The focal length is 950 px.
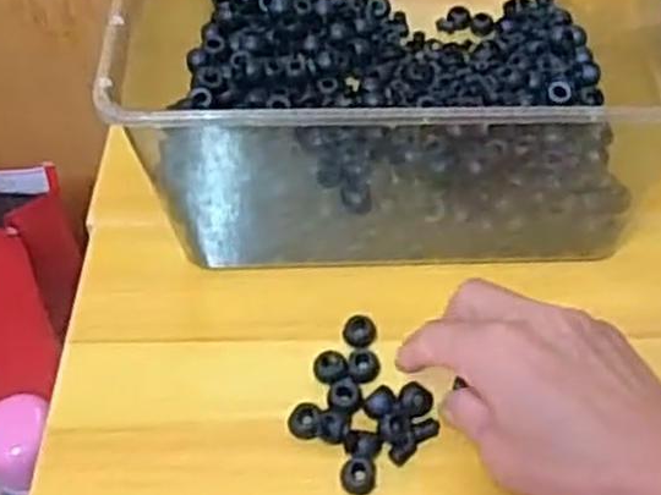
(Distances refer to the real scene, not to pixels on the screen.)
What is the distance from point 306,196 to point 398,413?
13.5 cm

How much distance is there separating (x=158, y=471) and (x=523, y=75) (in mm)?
323

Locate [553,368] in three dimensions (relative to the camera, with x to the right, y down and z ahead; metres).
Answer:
(0.090, 0.048, 0.380)

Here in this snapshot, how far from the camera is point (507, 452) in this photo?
399mm

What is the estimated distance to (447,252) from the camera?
1.770ft

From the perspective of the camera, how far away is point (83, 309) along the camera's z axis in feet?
1.763

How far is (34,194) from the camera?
86.5 cm

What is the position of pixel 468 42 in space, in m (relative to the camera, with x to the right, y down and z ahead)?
(0.097, -0.144, 0.645)

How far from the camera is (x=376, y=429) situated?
0.483 metres

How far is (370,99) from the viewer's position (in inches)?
23.86

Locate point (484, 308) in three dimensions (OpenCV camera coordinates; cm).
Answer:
(7.0, 2.7, 42.7)

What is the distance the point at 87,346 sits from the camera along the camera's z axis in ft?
1.725

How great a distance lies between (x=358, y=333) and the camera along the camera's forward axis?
0.514 metres

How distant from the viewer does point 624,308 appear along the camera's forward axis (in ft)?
1.788
